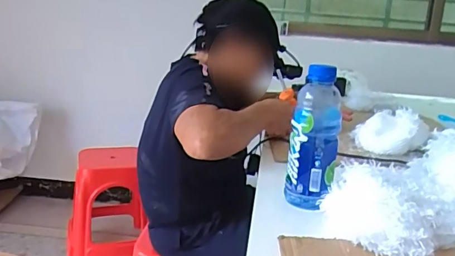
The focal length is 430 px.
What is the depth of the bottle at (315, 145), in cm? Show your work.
Edges: (325, 64), (302, 208)
True span ≈ 21.7 cm
Span in the image = √((325 - 302)² + (208 - 64)²) = 146 px
Depth = focal length × true span / span in the image = 430 × 21.7 / 146 = 63.9 cm
